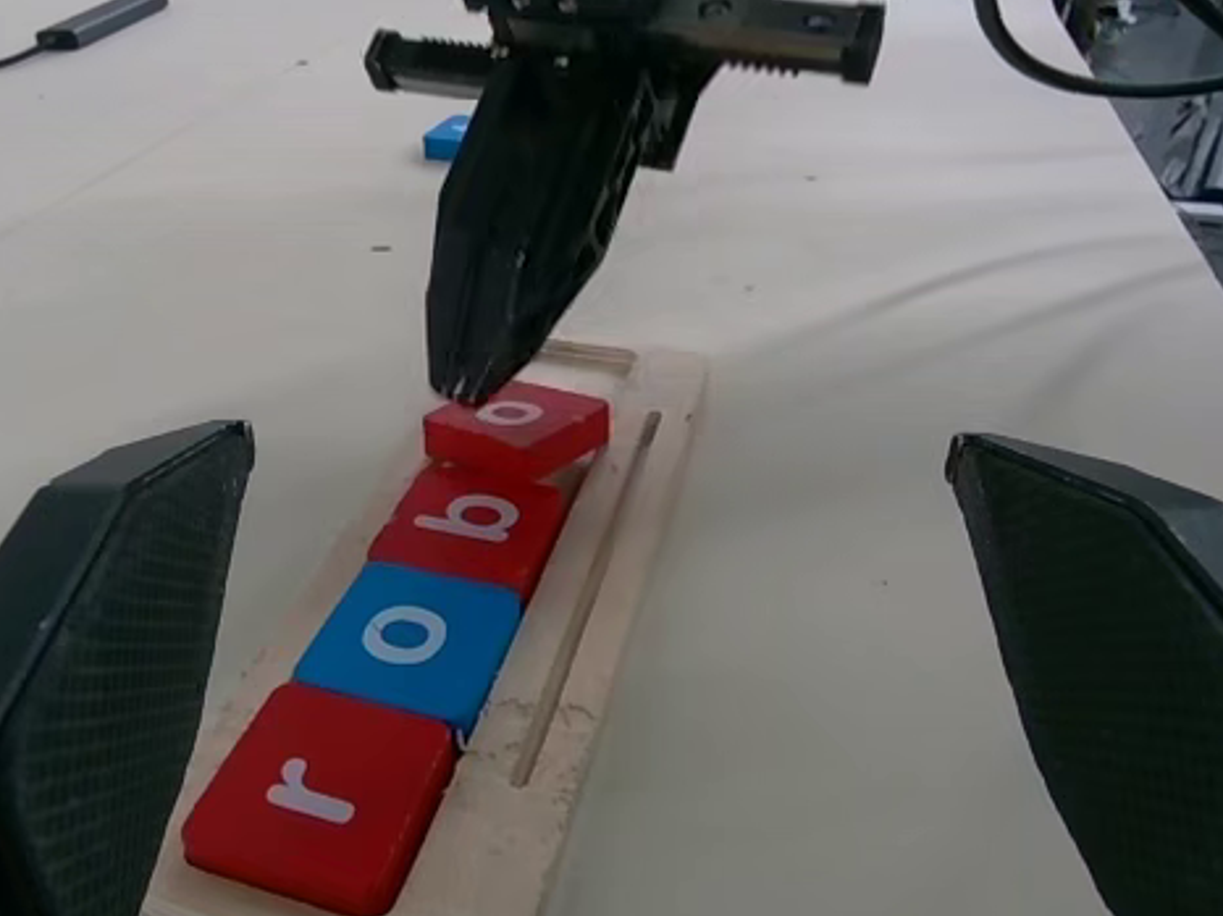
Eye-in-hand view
0.019 m of clearance, enough for the blue block near 415,641? Yes or no?
Answer: No.
